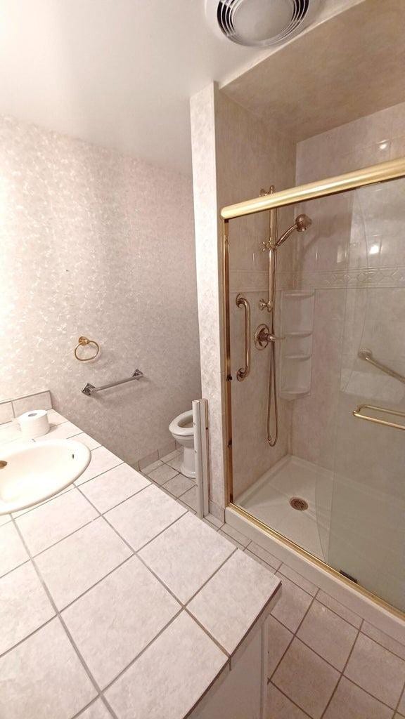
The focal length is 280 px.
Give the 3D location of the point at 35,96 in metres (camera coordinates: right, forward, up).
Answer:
(-0.70, 1.19, 1.11)

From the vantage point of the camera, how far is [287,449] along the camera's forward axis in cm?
220

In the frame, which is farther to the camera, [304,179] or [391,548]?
[304,179]

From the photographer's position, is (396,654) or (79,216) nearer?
(396,654)

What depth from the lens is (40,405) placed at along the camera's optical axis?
1.51 meters

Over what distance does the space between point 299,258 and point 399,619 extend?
1899 mm

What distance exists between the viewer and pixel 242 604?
0.57 meters

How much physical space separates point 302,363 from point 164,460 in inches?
52.6

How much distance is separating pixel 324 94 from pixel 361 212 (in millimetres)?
583

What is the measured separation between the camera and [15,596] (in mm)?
597

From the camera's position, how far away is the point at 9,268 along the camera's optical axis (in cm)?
136

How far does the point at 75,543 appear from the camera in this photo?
27.8 inches

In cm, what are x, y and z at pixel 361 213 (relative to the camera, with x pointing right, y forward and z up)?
(89, 157, 81)

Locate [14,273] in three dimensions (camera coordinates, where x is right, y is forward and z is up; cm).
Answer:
(-92, 137, 42)

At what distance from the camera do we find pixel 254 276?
1.60m

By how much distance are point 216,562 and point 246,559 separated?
0.07 metres

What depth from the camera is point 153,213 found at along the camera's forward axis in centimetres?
193

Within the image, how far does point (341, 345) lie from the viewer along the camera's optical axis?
1.77m

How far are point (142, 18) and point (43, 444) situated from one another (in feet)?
4.99

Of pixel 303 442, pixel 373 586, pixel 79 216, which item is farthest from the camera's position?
pixel 303 442

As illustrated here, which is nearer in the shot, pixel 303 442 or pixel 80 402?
pixel 80 402

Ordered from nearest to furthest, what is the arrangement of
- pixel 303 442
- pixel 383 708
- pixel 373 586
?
pixel 383 708
pixel 373 586
pixel 303 442

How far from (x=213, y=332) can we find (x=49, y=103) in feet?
4.10
